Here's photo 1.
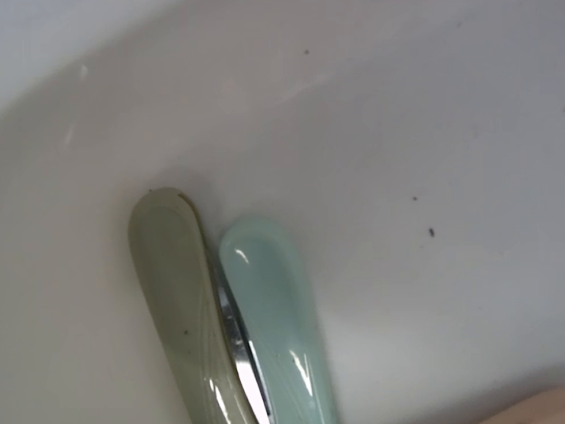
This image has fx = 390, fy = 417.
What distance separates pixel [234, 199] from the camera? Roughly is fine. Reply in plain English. Pixel [234, 199] has a depth from the camera of 0.11 m.
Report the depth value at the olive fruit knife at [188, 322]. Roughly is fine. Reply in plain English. The distance from the camera to the olive fruit knife at [188, 322] is 0.10 m.
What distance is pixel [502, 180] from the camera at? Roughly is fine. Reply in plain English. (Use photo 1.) The depth at pixel [502, 180] is 0.12 m.
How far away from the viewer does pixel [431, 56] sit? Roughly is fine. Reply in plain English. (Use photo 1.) Relative to the camera, pixel [431, 56] sits at a depth of 0.11 m.
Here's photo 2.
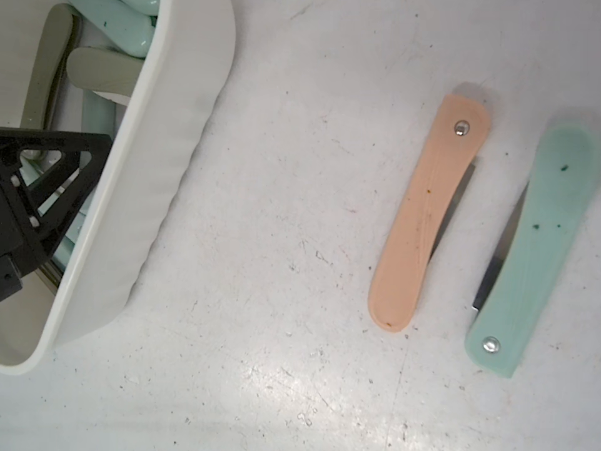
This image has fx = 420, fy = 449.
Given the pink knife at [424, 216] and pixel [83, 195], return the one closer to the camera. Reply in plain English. Between pixel [83, 195] and the pink knife at [424, 216], the nearer to the camera turns out to be the pink knife at [424, 216].
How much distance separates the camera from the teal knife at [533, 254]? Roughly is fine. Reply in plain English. Relative to the camera, the teal knife at [533, 254] sits at a depth of 0.16 m.
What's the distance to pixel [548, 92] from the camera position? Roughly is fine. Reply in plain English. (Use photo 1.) The distance from the camera to pixel [548, 92] is 0.11 m.
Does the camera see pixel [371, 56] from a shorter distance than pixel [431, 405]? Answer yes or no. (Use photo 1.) yes
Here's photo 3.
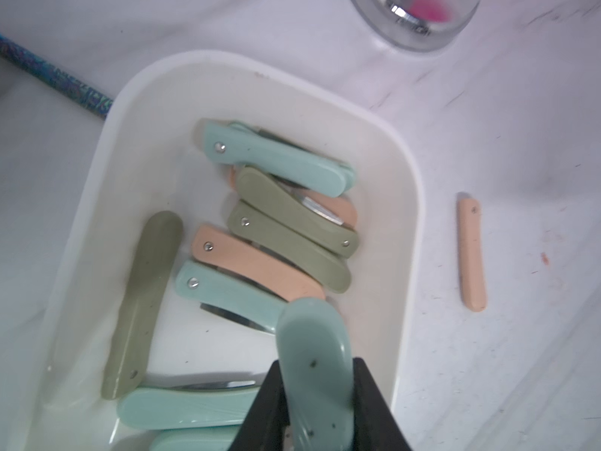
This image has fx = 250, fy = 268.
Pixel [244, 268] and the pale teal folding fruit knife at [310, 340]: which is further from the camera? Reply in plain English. Ranking pixel [244, 268] and the pale teal folding fruit knife at [310, 340] by depth, the farther comes out as pixel [244, 268].
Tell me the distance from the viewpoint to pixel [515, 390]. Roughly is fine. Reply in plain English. The z-distance from the camera to pixel [515, 390] is 0.25 m.
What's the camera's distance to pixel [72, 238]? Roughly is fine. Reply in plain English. The depth at pixel [72, 238] is 0.10 m.
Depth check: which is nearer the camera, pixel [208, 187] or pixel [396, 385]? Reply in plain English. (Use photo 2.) Between pixel [208, 187] and pixel [396, 385], the one that comes first in depth is pixel [396, 385].
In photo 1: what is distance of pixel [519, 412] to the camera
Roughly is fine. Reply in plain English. Along the camera's viewing axis, pixel [519, 412] is 0.12 m out.
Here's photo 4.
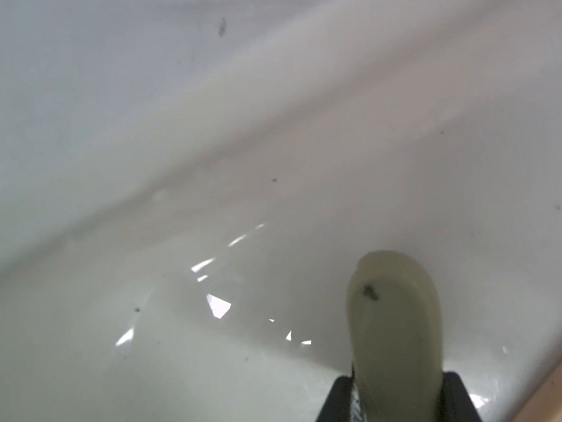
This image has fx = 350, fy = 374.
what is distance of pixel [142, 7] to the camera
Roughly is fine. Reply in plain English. The range from the camera to pixel [142, 7] is 0.09 m.
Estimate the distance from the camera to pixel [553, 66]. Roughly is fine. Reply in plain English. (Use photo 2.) Pixel [553, 66] is at a depth of 0.17 m.
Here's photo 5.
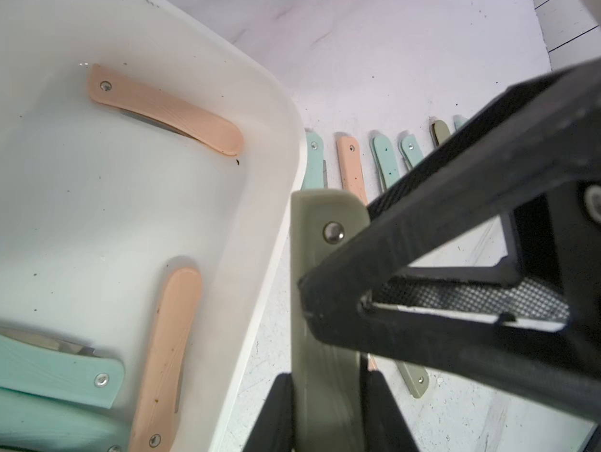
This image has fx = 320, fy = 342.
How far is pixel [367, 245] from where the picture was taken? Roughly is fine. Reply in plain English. From the viewpoint of this photo, pixel [367, 245] is 0.07 m away.
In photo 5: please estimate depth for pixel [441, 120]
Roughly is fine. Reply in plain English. The image puts pixel [441, 120] at a depth of 0.36 m.
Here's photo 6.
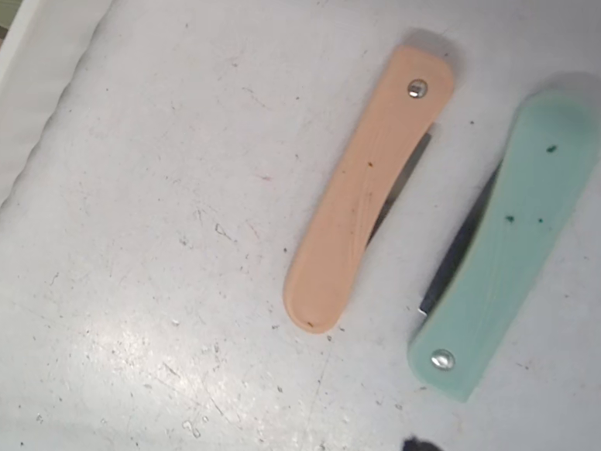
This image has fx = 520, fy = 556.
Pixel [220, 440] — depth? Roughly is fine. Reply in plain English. Seen from the camera, pixel [220, 440] lies at a depth of 0.23 m.
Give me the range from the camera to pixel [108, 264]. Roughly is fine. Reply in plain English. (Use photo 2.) Looking through the camera, pixel [108, 264] is about 0.22 m away.
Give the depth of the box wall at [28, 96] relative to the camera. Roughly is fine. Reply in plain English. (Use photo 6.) The estimated depth of the box wall at [28, 96] from the camera is 0.18 m.
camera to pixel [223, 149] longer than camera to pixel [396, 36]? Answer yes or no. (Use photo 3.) no
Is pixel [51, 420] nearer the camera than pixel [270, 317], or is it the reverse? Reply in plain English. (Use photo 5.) Between pixel [270, 317] and pixel [51, 420], the nearer to the camera turns out to be pixel [51, 420].
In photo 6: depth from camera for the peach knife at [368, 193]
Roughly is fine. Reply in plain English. Along the camera's viewing axis, the peach knife at [368, 193] is 0.19 m out.
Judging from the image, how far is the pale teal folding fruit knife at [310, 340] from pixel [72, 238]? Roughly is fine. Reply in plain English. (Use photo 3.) Straight-line distance, the pale teal folding fruit knife at [310, 340] to pixel [72, 238]: 0.10 m.
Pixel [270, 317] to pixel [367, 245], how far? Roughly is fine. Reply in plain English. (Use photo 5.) Going straight from pixel [270, 317] to pixel [367, 245] covers 0.19 m.
